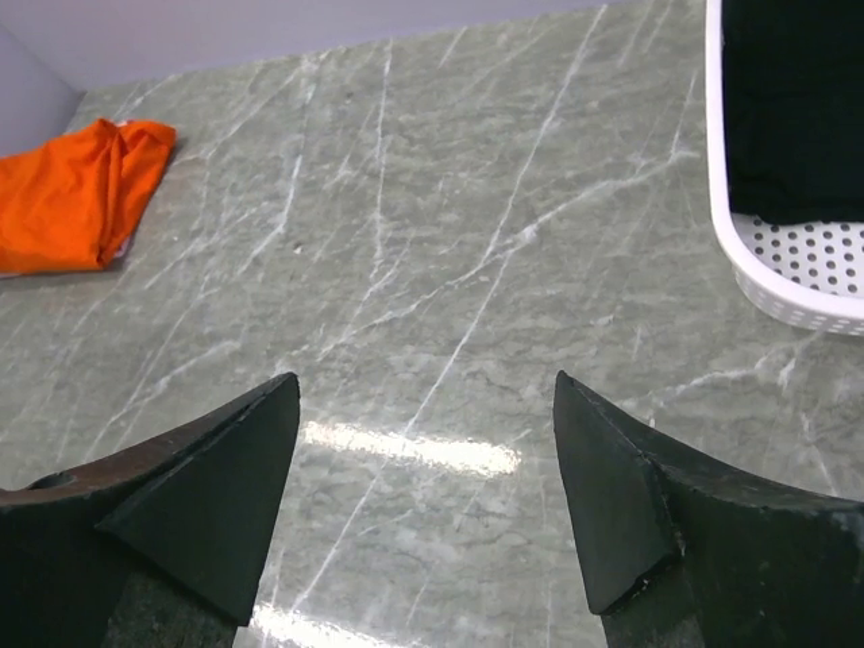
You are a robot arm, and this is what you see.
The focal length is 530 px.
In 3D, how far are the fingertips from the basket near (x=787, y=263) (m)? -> 0.337m.
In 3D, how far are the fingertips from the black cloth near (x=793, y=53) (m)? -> 0.447m.
